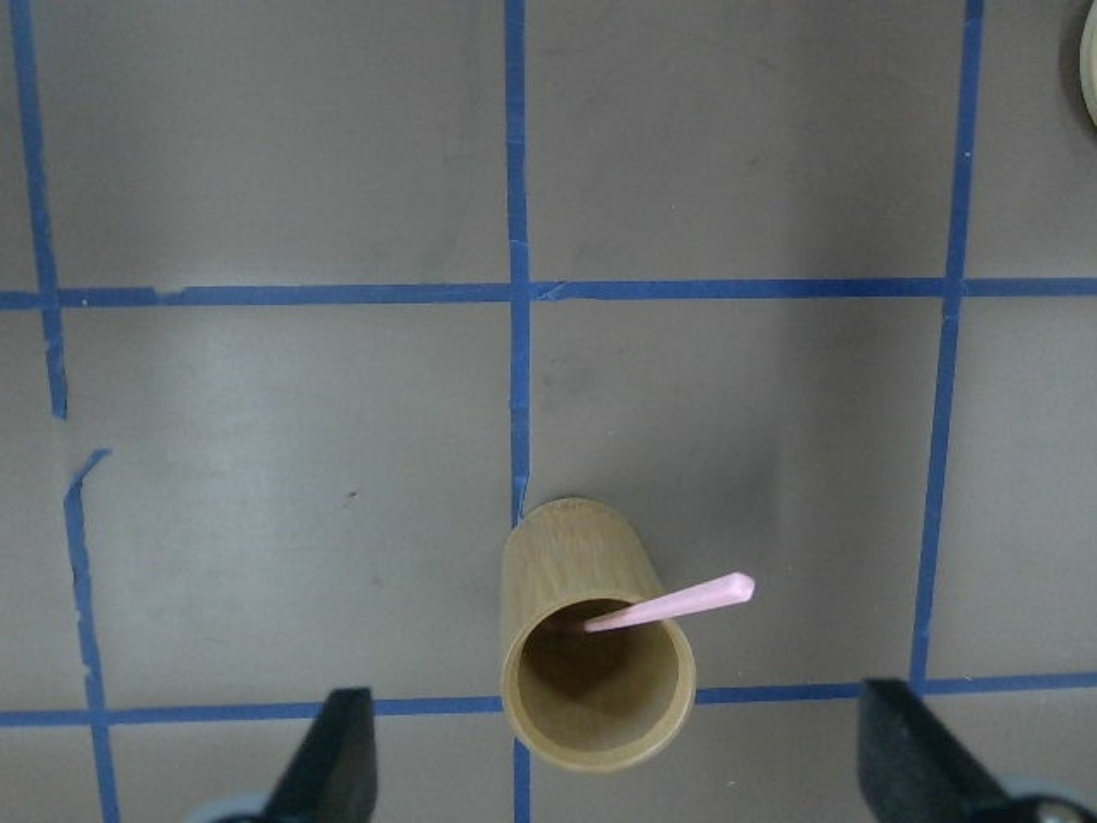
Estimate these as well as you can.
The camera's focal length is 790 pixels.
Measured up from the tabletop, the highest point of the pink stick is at 21.1 centimetres.
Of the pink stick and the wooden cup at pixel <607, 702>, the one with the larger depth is the wooden cup.
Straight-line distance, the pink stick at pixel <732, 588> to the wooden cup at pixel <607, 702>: 16.8 centimetres.
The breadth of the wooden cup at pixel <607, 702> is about 7.6 centimetres.
